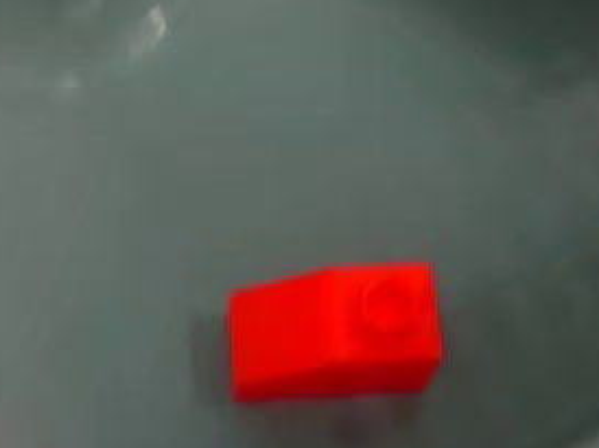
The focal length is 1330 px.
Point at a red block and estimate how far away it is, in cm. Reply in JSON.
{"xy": [333, 333], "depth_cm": 19.7}
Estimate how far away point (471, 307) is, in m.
0.225
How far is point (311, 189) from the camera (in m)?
0.233
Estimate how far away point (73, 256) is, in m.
0.227
